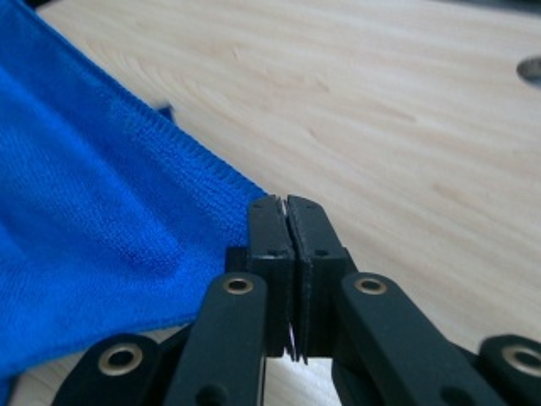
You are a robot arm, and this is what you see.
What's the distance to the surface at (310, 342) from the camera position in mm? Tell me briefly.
About 80 mm.
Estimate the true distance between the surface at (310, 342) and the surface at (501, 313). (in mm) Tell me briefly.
About 142 mm.
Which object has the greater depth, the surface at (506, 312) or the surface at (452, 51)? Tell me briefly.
The surface at (452, 51) sits farther back.
